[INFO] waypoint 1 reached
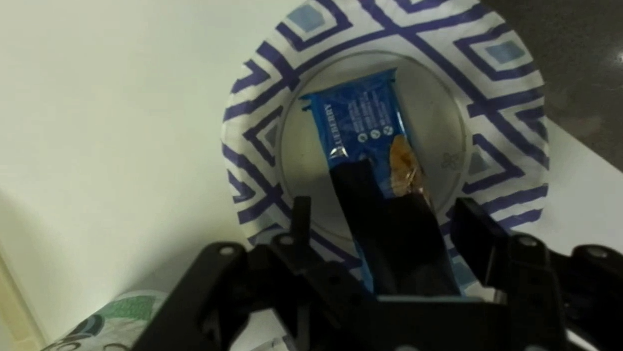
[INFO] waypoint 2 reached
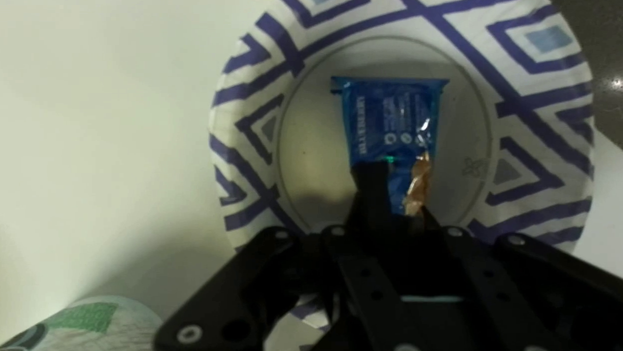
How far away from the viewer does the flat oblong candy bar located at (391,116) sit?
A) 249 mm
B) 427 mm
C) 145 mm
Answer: C)
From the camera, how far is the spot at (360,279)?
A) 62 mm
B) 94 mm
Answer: B)
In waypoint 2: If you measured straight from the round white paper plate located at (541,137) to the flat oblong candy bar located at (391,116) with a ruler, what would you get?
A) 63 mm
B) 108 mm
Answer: A)
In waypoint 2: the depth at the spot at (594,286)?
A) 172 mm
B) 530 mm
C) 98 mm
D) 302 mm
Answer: C)
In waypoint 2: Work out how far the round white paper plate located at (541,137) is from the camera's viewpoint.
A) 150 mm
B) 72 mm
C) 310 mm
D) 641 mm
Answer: A)
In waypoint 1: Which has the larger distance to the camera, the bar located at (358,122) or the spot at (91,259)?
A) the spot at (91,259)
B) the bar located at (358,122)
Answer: A)
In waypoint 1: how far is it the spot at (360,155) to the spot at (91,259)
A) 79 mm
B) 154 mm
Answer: B)
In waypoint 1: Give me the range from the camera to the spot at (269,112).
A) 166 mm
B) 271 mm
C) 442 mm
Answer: A)
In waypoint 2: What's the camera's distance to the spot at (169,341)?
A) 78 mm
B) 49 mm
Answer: A)
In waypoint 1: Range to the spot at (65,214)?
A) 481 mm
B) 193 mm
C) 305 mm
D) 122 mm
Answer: B)
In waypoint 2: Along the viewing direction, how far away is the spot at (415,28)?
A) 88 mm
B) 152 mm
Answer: B)
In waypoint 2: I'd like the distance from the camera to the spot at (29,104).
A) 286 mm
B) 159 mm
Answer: B)
